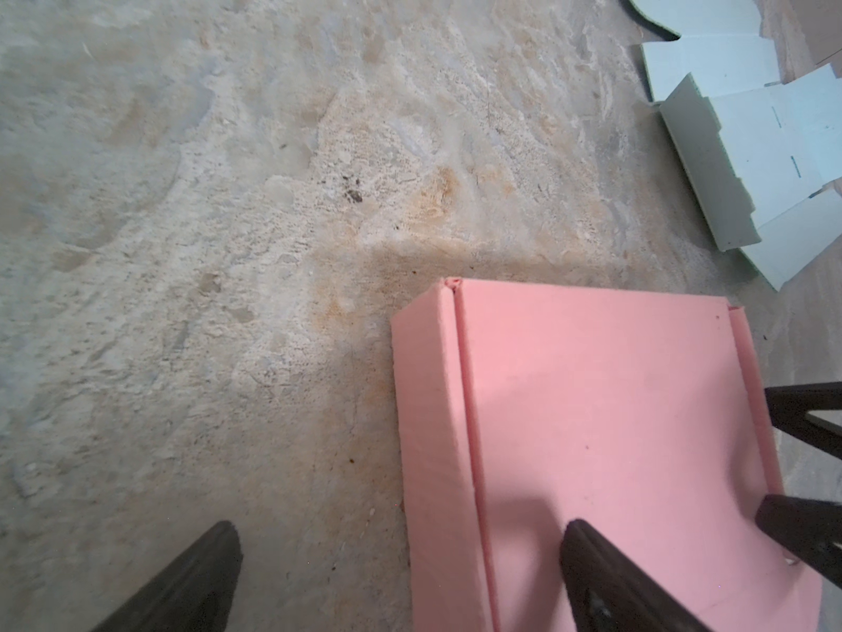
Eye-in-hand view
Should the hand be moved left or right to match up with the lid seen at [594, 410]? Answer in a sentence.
To bring the tool in line with the lid seen at [594, 410], nudge it right.
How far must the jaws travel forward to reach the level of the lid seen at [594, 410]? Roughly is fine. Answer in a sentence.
The remaining forward travel before the fingers are even with the lid seen at [594, 410] is 1 inch.
